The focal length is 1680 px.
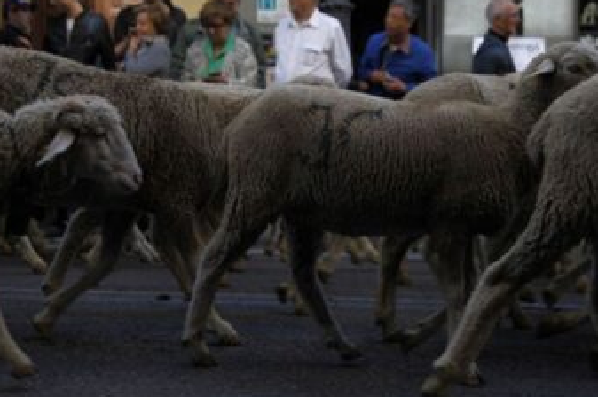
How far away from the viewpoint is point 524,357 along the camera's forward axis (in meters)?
8.30

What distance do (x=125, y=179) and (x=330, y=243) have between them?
15.6 ft

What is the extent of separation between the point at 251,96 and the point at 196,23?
132 inches

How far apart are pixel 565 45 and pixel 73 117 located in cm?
239

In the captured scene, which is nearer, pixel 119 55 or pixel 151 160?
pixel 151 160

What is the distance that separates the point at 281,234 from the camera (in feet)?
44.1

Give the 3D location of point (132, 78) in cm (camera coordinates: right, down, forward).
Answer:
(-86, -62, 872)

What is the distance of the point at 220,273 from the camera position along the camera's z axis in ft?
24.9

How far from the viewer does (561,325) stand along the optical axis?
8859 mm

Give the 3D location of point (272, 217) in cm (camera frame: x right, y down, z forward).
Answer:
(-12, 8, 752)

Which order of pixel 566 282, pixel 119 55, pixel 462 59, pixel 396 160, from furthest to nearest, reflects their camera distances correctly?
pixel 462 59, pixel 119 55, pixel 566 282, pixel 396 160

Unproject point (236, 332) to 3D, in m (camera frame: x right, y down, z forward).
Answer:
(-0.32, 0.70, 8.79)

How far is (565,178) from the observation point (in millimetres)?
6337

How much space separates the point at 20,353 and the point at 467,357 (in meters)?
1.88

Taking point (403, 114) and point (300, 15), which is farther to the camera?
point (300, 15)

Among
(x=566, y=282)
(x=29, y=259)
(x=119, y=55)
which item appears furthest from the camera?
(x=119, y=55)

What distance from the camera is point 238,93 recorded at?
9043 mm

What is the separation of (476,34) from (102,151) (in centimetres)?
1513

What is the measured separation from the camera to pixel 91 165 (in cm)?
721

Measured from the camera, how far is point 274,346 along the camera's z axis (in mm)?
8331

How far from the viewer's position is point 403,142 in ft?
24.3

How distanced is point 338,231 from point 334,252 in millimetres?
4031

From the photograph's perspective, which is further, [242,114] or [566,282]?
[566,282]
